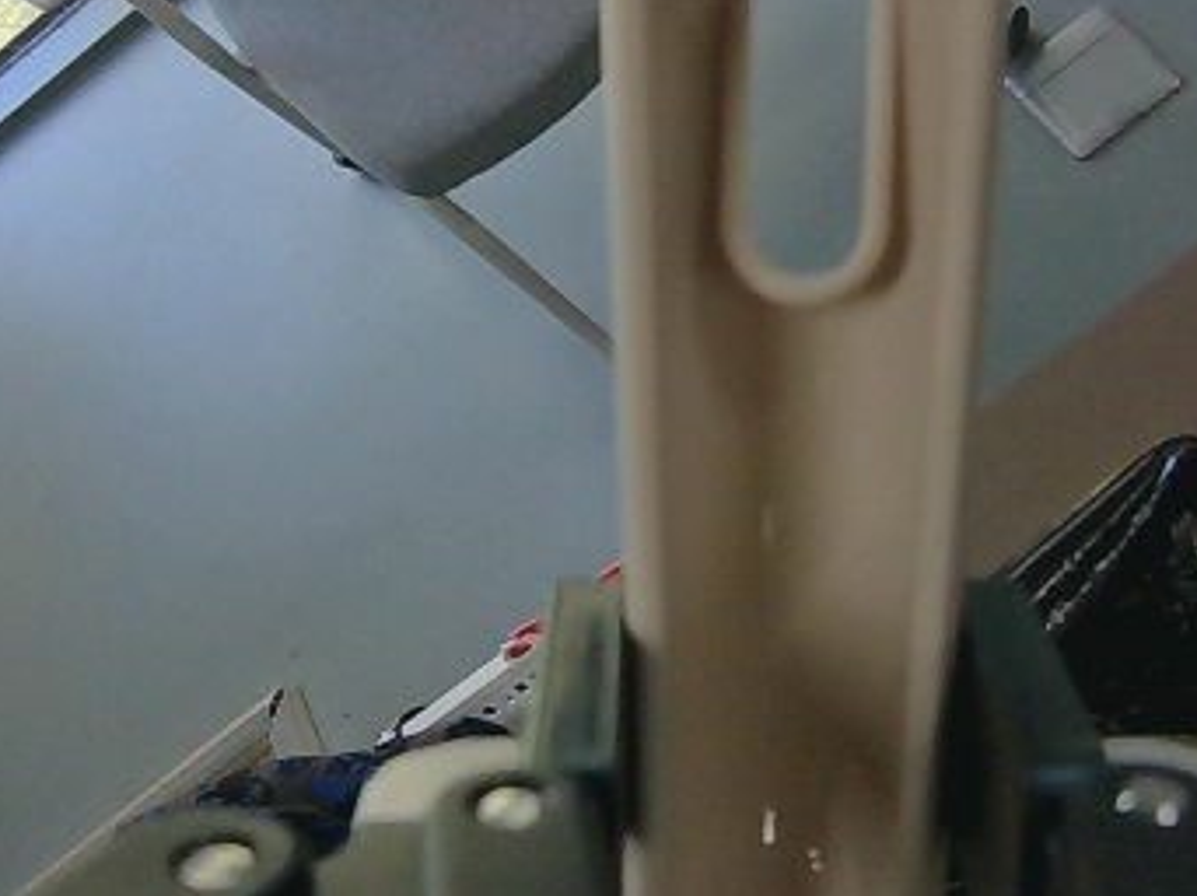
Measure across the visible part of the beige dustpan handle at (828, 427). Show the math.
Physical span ~ 2.8 cm
Edges: (624, 427), (960, 427)
Apparent span = 960 - 624 = 336 px
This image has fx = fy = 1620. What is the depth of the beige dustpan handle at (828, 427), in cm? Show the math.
Distance = focal length * physical span / apparent span = 1620 * 2.8 / 336 = 13.5 cm
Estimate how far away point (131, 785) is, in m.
1.675
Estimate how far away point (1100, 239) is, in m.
1.425
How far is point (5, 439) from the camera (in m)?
1.987
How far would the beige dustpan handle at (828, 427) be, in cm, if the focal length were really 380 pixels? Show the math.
Distance = focal length * physical span / apparent span = 380 * 2.8 / 336 = 3.2 cm
